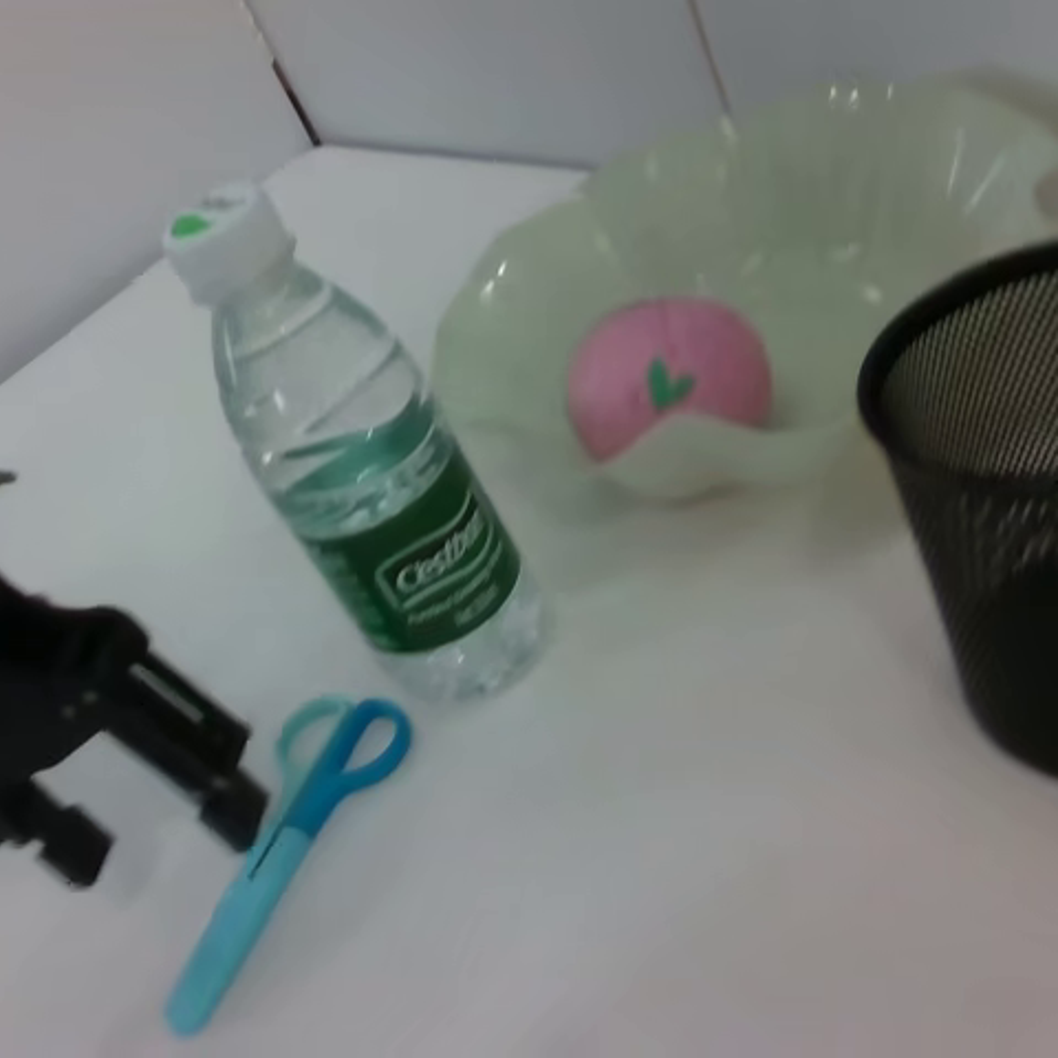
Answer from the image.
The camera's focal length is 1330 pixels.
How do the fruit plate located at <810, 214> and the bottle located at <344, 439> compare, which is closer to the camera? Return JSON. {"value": "bottle"}
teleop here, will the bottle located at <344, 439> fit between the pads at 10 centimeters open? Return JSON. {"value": true}
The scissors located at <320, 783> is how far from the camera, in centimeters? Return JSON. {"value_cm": 42.4}
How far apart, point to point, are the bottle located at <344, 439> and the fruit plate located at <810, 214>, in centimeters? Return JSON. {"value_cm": 26.3}
